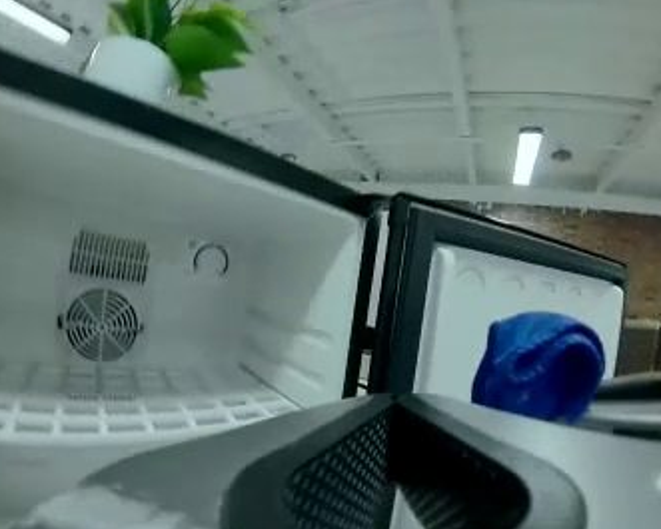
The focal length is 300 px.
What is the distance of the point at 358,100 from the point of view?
274.8cm

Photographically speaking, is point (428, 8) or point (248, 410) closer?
point (248, 410)

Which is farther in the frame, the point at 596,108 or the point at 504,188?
the point at 504,188

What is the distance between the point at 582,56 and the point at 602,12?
1.362ft

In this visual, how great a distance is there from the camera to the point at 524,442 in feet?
0.196

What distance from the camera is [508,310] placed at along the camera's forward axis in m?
0.279

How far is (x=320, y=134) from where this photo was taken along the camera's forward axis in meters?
3.351

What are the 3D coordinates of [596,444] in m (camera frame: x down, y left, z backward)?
(0.043, -0.058, -0.047)

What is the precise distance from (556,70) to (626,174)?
1.858 meters

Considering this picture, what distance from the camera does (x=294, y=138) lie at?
12.049 feet

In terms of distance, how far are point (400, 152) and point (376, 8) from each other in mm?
2167

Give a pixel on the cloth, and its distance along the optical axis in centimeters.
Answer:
(538, 364), 10.1 centimeters

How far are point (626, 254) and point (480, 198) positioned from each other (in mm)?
1995

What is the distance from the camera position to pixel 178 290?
373 mm

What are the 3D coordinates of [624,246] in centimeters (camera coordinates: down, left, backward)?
(-15.6, -342.6, -254.9)

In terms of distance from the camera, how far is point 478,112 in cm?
241.0

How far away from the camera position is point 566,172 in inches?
113.75

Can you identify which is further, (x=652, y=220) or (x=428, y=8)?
(x=652, y=220)
